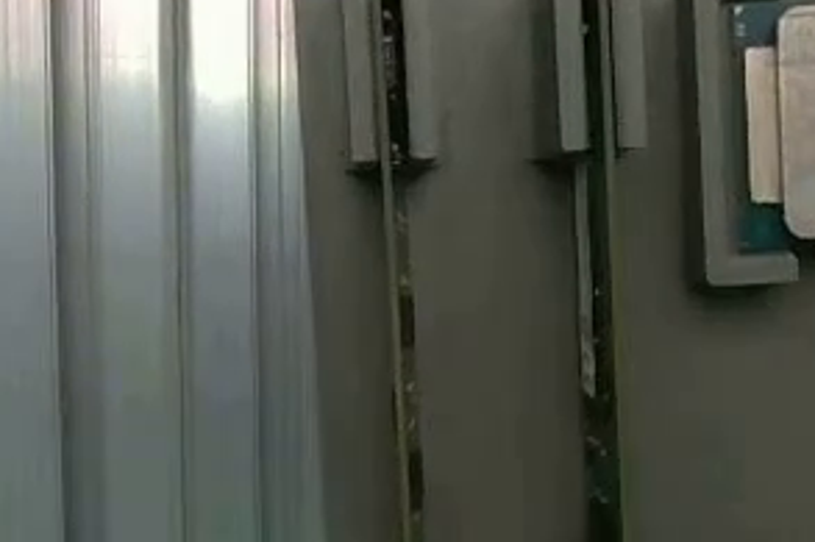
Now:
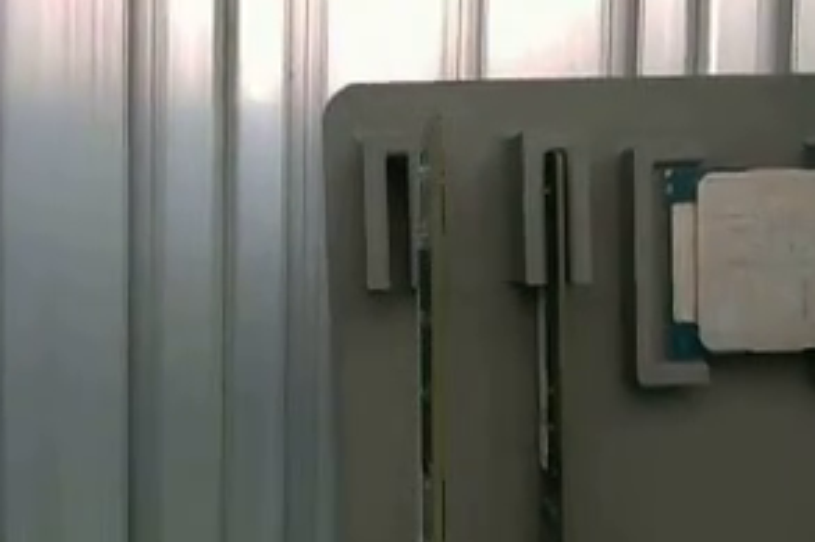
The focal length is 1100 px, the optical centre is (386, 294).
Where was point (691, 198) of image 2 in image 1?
[769, 41]
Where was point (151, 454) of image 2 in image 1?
[91, 391]
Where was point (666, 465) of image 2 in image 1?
[742, 390]
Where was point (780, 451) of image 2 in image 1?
out of view
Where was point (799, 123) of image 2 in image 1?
out of view
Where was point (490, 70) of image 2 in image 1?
out of view
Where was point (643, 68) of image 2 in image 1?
out of view
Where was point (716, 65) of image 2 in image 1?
out of view
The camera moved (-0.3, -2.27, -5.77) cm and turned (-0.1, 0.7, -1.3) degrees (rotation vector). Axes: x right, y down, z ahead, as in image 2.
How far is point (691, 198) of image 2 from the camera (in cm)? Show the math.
Match in image 1: (769, 41)
Lens distortion: small
Corrected for the turn = (769, 41) rotated by (0.1, -0.7, 1.3) degrees = (760, 49)
Parallax in y = 49 - 198 = -149 px
Pixels from centre = 49 - 294 = -245 px
Depth = (focal length × move down - pixels from centre × move ahead) / parallax = (1100 × (-2.27) - (-245) × (-5.77)) / (-149) = (-2497 - 1413.65) / (-149) = -3910.65 / (-149) = 26.2 cm
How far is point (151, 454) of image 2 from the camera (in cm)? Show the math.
Match in image 1: (91, 391)
Lens distortion: small
Corrected for the turn = (91, 391) rotated by (0.1, -0.7, 1.3) degrees = (74, 382)
Parallax in x = 74 - 151 = -77 px
Pixels from centre = 74 - 386 = -312 px
Depth = (focal length × move right - pixels from centre × move ahead) / parallax = (1100 × (-0.3) - (-312) × (-5.77)) / (-77) = (-330 - 1800.24) / (-77) = -2130.24 / (-77) = 27.7 cm
